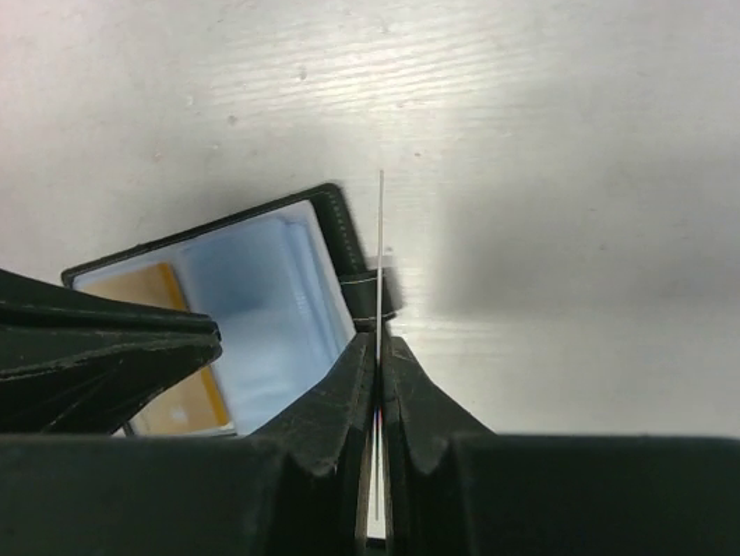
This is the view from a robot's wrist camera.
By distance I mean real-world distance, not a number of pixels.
[request] Any idea how far pixel [168, 361] is from pixel [24, 310]? A rough figure will do.
[reply] They're about 2 in apart.
[request] Estimate depth: pixel [453, 136]. A rough figure will do.
[reply] I'd say 9 in.
[request] I'd like the distance from the camera to pixel [471, 122]. A rough figure will do.
[reply] Somewhere near 8 in.
[request] In this picture, how far from the camera is pixel [725, 164]? A rough figure will do.
[reply] Depth: 8 in.
[request] Of pixel [24, 310] and pixel [580, 140], is the latter farther from the camera?
[reply] Yes.
[request] Give an estimate of the distance between pixel [123, 400] and pixel [453, 136]. A rough figure will do.
[reply] ~6 in
[request] How far does the camera sit from pixel [123, 400]? A rough figure will do.
[reply] Roughly 8 in.
